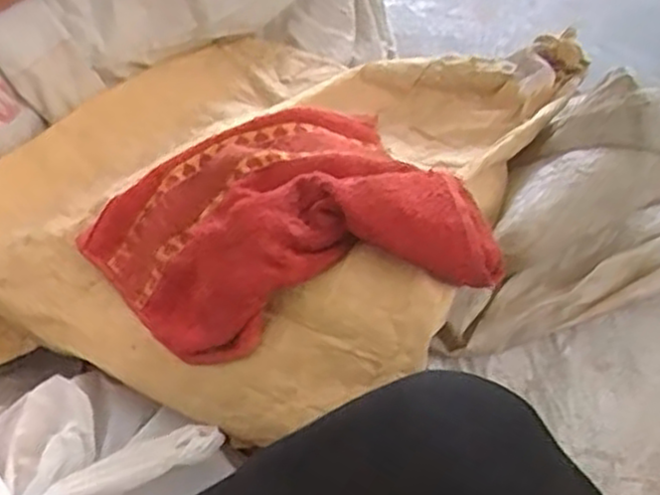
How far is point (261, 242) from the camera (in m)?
0.568
